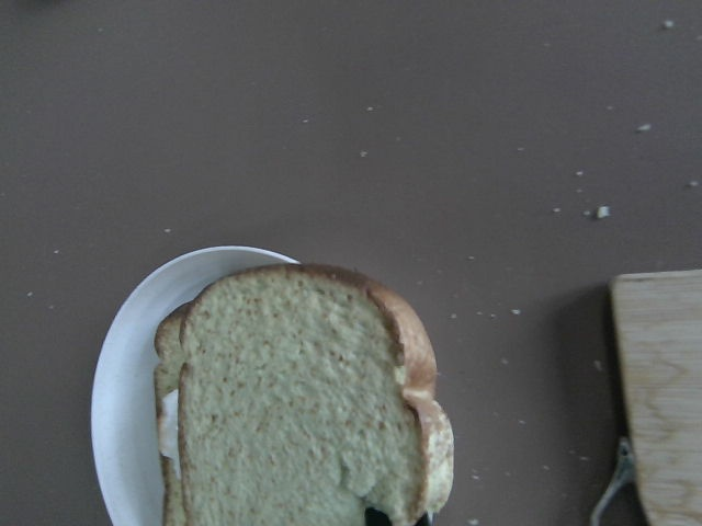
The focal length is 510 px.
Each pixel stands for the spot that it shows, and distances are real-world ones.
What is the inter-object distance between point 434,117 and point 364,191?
0.158ft

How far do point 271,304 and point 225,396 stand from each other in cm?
4.7

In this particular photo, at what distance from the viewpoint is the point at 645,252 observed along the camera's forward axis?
0.655 ft

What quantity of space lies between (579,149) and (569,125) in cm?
1.1

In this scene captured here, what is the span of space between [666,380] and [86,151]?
35.8cm

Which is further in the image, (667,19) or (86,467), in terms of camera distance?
(86,467)

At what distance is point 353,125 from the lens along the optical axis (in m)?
0.255

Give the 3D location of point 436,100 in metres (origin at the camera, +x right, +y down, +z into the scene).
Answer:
(0.039, -0.075, 0.236)

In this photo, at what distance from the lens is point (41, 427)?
1.213 feet

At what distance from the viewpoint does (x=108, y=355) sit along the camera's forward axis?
279mm

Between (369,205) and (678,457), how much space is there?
16.6cm

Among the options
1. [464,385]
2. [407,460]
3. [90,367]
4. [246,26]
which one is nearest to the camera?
[407,460]

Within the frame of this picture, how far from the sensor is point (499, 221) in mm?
224

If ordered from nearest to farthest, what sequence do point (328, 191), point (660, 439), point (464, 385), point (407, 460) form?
point (407, 460)
point (660, 439)
point (464, 385)
point (328, 191)

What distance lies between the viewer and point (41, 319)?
1.211 ft

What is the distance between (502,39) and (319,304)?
0.142 metres

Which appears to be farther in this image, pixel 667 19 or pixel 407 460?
pixel 667 19

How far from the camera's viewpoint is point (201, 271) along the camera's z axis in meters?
0.261

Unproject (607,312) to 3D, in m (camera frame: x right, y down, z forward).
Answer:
(0.103, 0.021, 0.205)

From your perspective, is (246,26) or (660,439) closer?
(660,439)

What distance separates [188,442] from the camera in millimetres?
224

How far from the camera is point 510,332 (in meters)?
0.222

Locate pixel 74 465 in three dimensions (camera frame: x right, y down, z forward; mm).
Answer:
(-195, 143, 354)
